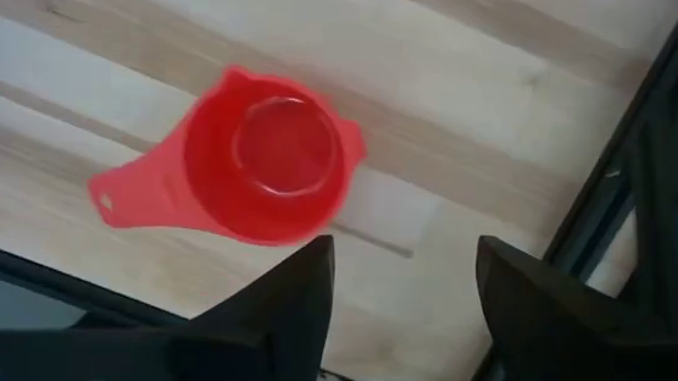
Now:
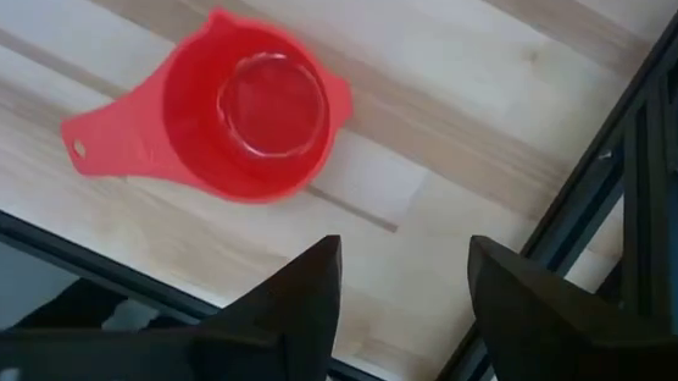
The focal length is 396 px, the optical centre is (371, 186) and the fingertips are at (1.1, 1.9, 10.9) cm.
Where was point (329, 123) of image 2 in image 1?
[343, 161]
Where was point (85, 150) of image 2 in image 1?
[112, 203]
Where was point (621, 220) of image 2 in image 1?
[634, 234]
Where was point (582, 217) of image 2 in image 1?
[595, 233]
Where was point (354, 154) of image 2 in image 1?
[370, 188]
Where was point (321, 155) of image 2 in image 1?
[339, 192]
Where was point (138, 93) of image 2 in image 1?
[162, 147]
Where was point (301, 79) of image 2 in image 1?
[311, 119]
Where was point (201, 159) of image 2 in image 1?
[223, 206]
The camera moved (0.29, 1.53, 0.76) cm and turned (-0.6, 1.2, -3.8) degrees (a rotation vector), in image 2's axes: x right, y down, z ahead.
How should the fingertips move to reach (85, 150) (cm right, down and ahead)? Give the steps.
Same point in image 1: (112, 203)
Lens distortion: small
With the camera's turn undone = (112, 203) rotated by (0.6, -1.2, 3.8) degrees = (100, 181)
Disparity in y = 181 - 150 = 31 px
Pixels from centre = 181 - 186 = -5 px
Depth = (focal length * move down - pixels from centre * move ahead) / disparity = (396 * 1.53 - (-5) * 0.76) / 31 = (605.88 - (-3.8)) / 31 = 609.68 / 31 = 19.7 cm
Right of the camera: about -14.4 cm
Down from the camera: about -1.8 cm
Offset = (right, down, depth) - fingertips = (-14.4, -1.8, 19.7) - (1.1, 1.9, 10.9) = (-15.5, -3.7, 8.8) cm
Between the fingers? no
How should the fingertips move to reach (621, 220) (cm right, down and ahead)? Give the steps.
Same point in image 1: (634, 234)
Lens distortion: small
With the camera's turn undone = (634, 234) rotated by (0.6, -1.2, 3.8) degrees = (618, 246)
Disparity in y = 246 - 220 = 26 px
Pixels from centre = 246 - 186 = 60 px
Depth = (focal length * move down - pixels from centre * move ahead) / disparity = (396 * 1.53 - 60 * 0.76) / 26 = (605.88 - 45.6) / 26 = 560.28 / 26 = 21.5 cm
Right of the camera = (x - centre x) * depth / focal length = (621 - 371) * 21.5 / 396 = 13.6 cm
Down from the camera = (y - centre y) * depth / focal length = (220 - 186) * 21.5 / 396 = 1.8 cm
Offset = (right, down, depth) - fingertips = (13.6, 1.8, 21.5) - (1.1, 1.9, 10.9) = (12.5, -0.1, 10.6) cm
Between the fingers? no
